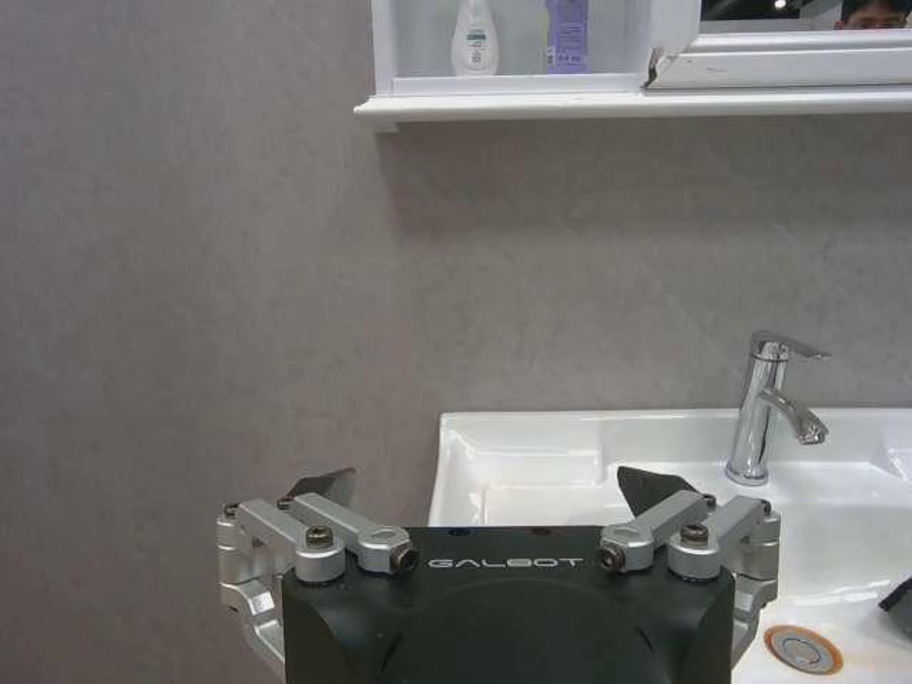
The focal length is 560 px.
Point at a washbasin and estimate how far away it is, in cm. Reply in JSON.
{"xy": [510, 469], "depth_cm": 72.3}
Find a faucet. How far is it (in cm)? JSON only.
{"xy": [771, 349], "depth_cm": 65.0}
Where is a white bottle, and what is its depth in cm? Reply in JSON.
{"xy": [476, 50], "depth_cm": 58.1}
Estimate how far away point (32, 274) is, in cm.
74.5
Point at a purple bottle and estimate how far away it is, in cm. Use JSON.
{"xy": [567, 29], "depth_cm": 57.3}
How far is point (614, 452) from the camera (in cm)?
75.4
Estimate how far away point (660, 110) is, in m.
0.54
